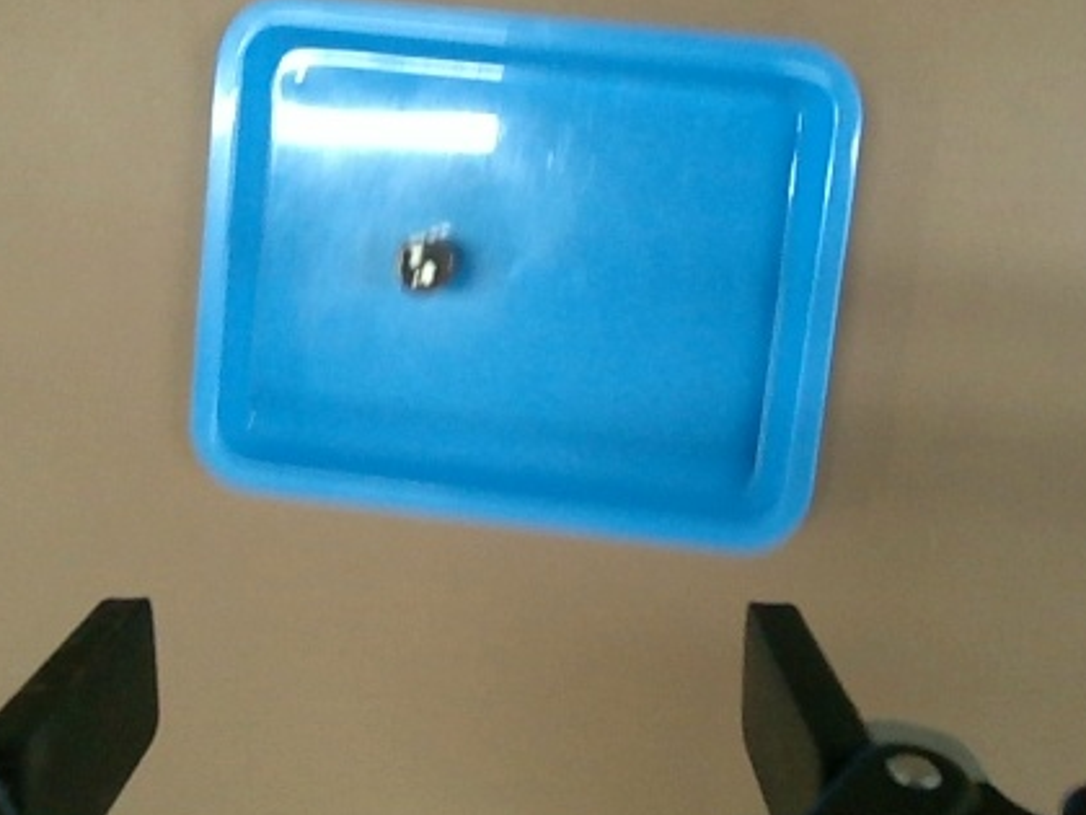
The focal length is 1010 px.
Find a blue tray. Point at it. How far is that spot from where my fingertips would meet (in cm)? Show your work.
Where the fingertips would meet: at (449, 659), depth: about 16.4 cm
Blue tray: at (523, 257), depth: about 54.7 cm
Ahead = object depth - fingertip depth = 54.7 - 16.4 = 38.3 cm
Right of the fingertips: about 1.6 cm
Down from the fingertips: about -7.5 cm
Total distance = sqrt(ahead^2 + right^2 + down^2) = sqrt(38.3^2 + 1.6^2 + (-7.5)^2) = 39.1 cm
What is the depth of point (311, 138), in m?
0.547
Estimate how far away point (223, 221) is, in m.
0.531
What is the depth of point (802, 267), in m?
0.525
